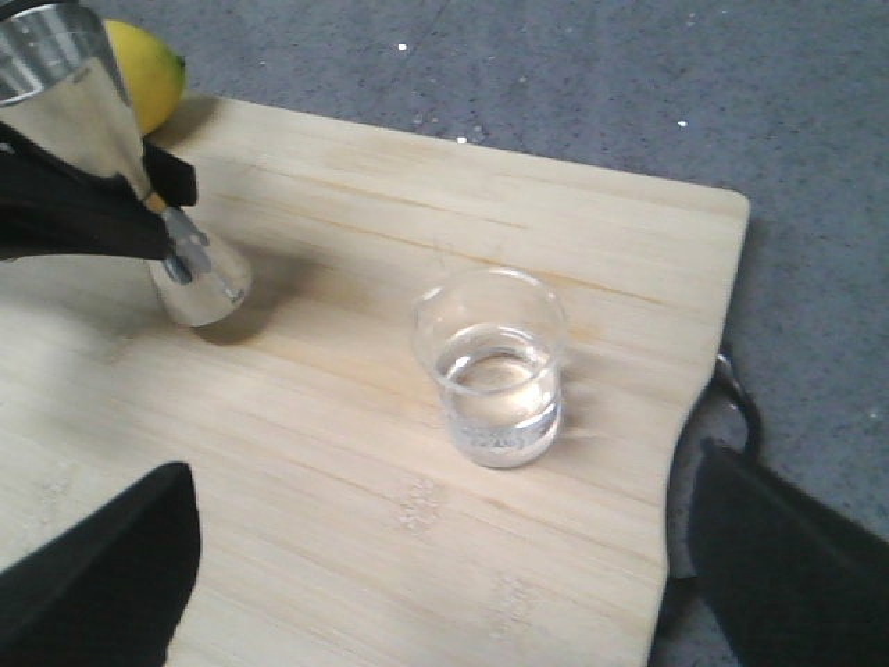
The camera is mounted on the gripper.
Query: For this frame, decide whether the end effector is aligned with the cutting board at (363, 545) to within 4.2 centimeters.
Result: no
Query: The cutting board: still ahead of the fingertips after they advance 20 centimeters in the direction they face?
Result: no
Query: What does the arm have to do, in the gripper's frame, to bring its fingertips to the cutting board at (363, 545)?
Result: Using the gripper's own axes, the move from the fingertips to the cutting board at (363, 545) is 2.9 centimeters to the left, 8.5 centimeters down and 9.5 centimeters forward.
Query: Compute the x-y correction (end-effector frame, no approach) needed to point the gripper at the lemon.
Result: Lining the jaws up with the lemon requires a translation of 14.8 centimeters to the left and 6.7 centimeters up.
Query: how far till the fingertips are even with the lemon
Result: The gripper's remaining advance to be level with the lemon is 27.6 centimeters.
